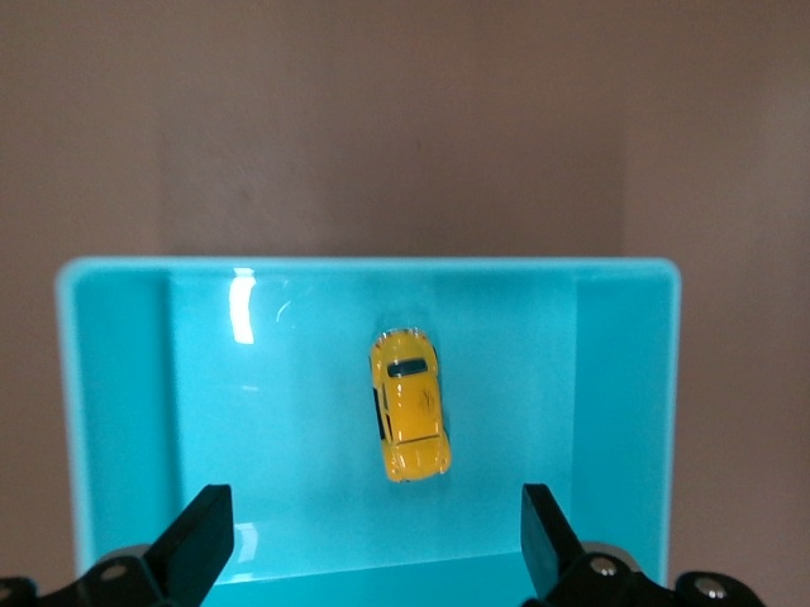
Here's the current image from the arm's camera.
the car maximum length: 4.0 inches
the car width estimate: 1.7 inches
